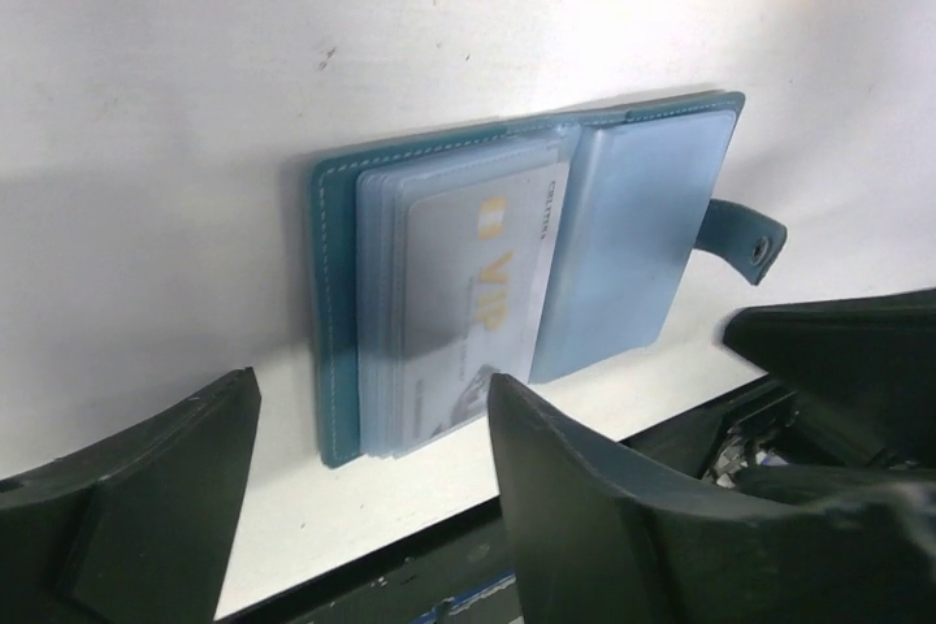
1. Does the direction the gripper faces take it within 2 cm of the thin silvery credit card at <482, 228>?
No
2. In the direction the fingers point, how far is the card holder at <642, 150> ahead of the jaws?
6.4 cm
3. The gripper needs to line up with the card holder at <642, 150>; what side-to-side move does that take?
Right 7.9 cm
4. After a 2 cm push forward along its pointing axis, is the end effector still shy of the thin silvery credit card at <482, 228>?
Yes
